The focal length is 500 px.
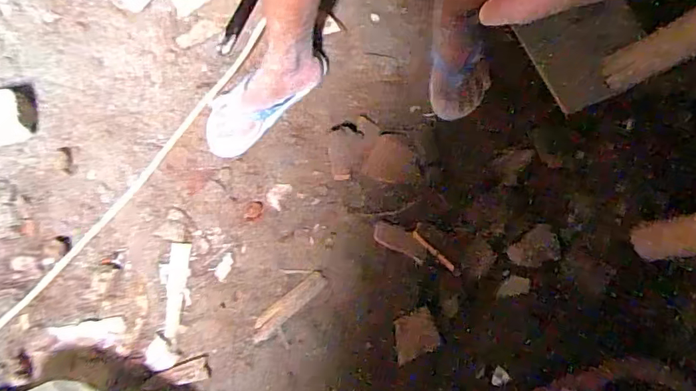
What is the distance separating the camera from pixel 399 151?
863 millimetres

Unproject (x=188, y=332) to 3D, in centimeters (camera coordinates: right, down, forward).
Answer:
(-25.8, 22.2, 80.0)

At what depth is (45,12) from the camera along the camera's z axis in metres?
0.936

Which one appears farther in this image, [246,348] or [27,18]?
[27,18]

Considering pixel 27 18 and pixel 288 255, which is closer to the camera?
pixel 288 255

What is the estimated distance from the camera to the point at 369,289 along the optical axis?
32.31 inches

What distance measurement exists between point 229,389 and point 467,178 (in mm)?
523

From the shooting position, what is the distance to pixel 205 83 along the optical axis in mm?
884

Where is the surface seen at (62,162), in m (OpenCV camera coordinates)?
(-0.493, -0.056, 0.854)

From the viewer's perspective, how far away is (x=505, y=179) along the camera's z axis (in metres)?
0.858

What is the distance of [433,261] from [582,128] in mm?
351

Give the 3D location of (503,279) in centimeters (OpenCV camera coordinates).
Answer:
(25.6, 13.8, 81.7)

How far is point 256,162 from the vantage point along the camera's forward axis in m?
0.858

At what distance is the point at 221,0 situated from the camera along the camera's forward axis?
3.015 feet

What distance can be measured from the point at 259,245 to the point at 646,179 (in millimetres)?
653

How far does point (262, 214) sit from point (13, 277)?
1.371 ft

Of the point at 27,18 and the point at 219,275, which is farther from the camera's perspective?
the point at 27,18

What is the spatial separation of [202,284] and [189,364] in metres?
0.127

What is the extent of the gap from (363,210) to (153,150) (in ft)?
1.247

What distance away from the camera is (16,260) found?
821mm

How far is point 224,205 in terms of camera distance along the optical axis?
84.7 centimetres
